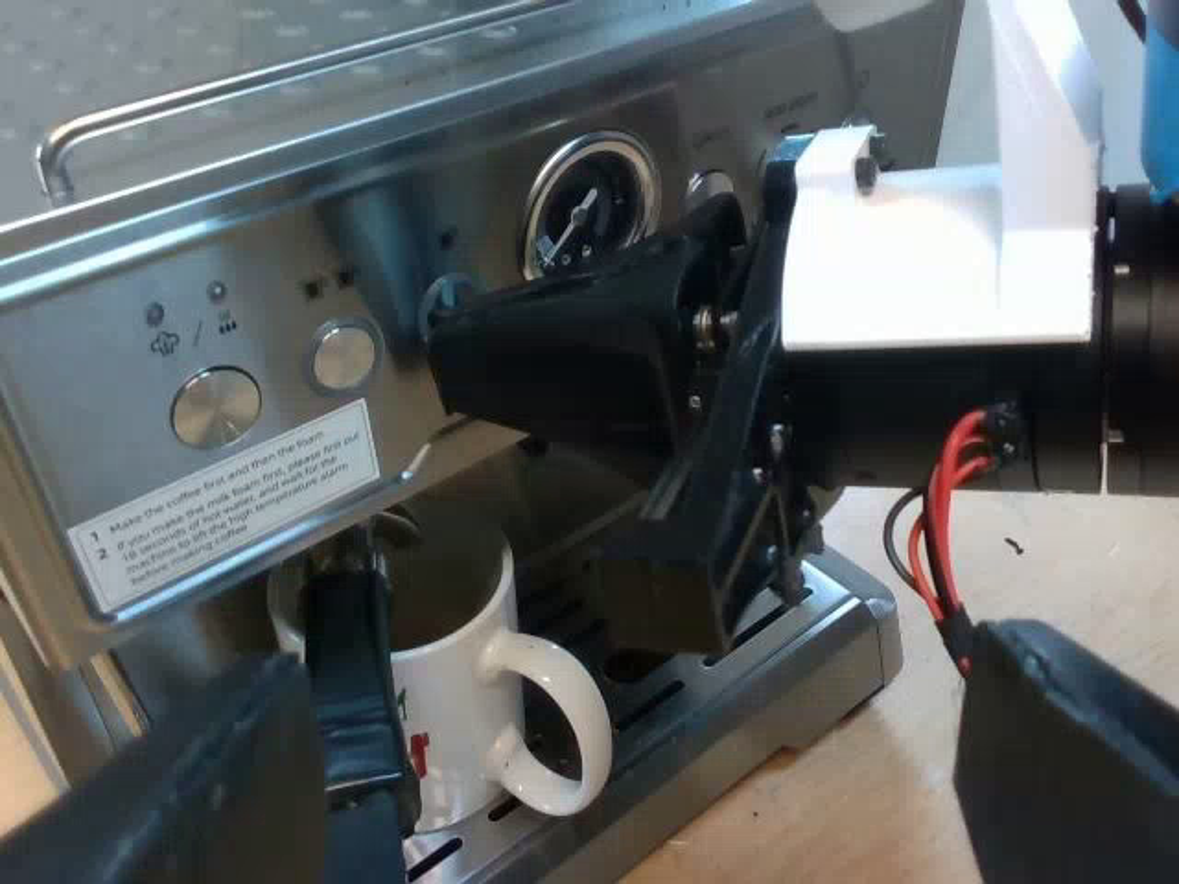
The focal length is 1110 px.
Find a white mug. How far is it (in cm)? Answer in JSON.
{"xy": [461, 652], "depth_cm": 35.4}
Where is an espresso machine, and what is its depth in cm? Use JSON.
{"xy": [244, 249], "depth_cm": 22.0}
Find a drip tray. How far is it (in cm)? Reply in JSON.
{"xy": [697, 719], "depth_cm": 44.3}
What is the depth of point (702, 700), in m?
0.45
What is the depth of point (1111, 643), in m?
0.55
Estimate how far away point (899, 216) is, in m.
0.19
